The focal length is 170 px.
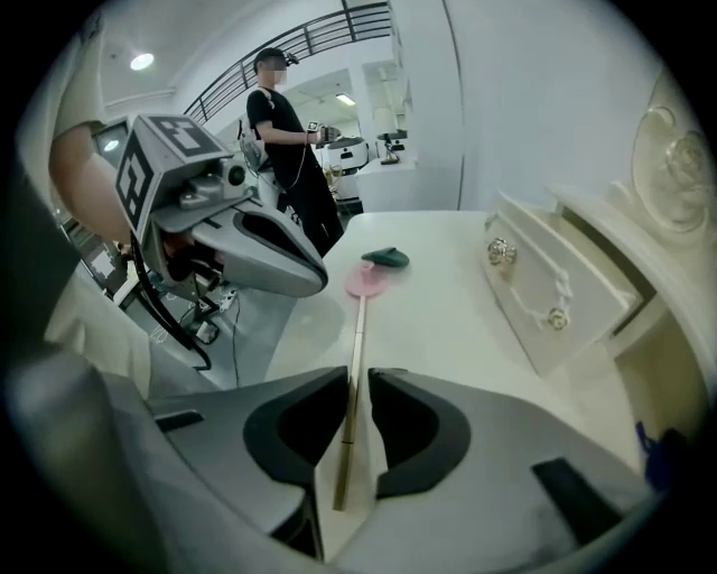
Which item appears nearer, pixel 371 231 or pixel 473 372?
pixel 473 372

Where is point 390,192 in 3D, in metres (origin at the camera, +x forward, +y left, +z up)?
(0.914, -0.184, 0.541)

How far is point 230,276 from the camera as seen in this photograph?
0.101 m

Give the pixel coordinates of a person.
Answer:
(286, 135)

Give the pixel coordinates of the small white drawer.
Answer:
(549, 297)

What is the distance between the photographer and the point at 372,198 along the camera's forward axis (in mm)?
968

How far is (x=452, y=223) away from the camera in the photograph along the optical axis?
254 millimetres

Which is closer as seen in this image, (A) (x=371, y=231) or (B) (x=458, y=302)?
(B) (x=458, y=302)

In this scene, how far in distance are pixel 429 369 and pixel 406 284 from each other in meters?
0.089

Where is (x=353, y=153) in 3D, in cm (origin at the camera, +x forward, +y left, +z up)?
(189.2, 7.4, 172.1)

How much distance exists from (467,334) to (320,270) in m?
0.131

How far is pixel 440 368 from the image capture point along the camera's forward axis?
0.106m

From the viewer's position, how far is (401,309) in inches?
5.94

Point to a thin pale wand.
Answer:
(353, 392)

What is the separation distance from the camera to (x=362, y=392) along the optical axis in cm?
11.2

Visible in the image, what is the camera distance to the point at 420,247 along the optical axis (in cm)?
21.9

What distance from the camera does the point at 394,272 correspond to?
189 mm

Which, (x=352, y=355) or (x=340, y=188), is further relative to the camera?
(x=340, y=188)

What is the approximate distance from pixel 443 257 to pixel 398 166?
100.6 cm

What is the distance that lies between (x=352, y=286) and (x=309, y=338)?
7.0 cm
